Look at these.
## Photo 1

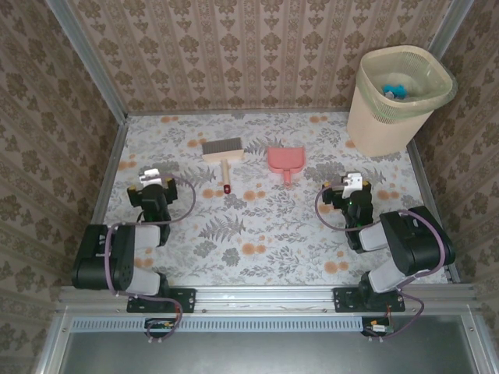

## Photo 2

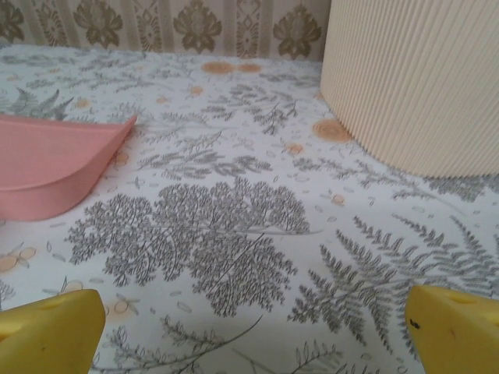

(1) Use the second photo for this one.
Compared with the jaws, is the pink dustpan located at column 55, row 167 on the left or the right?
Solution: Left
